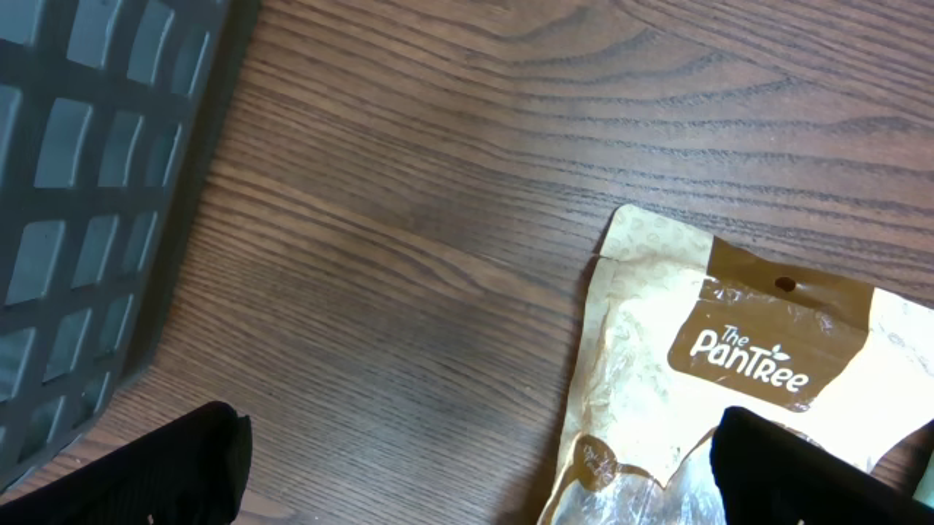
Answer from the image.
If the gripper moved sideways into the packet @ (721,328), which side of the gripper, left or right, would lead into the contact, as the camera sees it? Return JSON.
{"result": "right"}
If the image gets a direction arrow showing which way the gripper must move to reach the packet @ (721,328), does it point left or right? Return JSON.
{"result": "right"}
